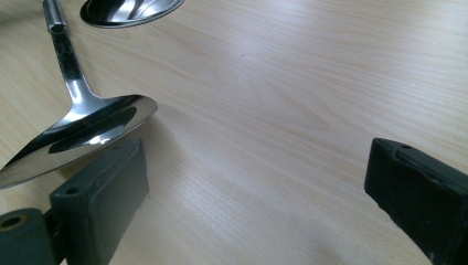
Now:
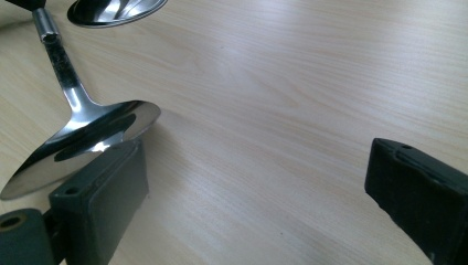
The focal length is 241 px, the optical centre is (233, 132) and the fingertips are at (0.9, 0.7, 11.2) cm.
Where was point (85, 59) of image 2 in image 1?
[96, 62]
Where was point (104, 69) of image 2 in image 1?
[115, 74]
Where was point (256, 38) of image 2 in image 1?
[276, 44]
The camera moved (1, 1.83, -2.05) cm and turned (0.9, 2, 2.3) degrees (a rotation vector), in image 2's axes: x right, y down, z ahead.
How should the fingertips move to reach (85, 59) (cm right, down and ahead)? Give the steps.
Match in image 1: (96, 62)
Lens distortion: small, but the point shifts too little to triangulate reliably
Depth ≈ 26.4 cm
Right of the camera ≈ -16.4 cm
Down from the camera ≈ -8.1 cm
From the fingertips = (right, down, depth) - fingertips = (-16.4, -8.1, 26.4) - (0.9, 0.7, 11.2) = (-17.3, -8.8, 15.2) cm
Between the fingers? no
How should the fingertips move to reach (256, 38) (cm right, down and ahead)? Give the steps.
Match in image 1: (276, 44)
Lens distortion: small
Without the rotation = (276, 44) rotated by (-0.9, -2, -2.3) degrees = (264, 47)
Disparity in y = 47 - 38 = 9 px, too small to triangulate
Depth ≈ 26.4 cm
Right of the camera = (x - centre x) × depth / focal length = (256 - 233) × 26.4 / 241 = 2.5 cm
Down from the camera = (y - centre y) × depth / focal length = (38 - 132) × 26.4 / 241 = -10.3 cm
From the fingertips = (right, down, depth) - fingertips = (2.5, -10.3, 26.4) - (0.9, 0.7, 11.2) = (1.6, -11.0, 15.2) cm
Between the fingers? no
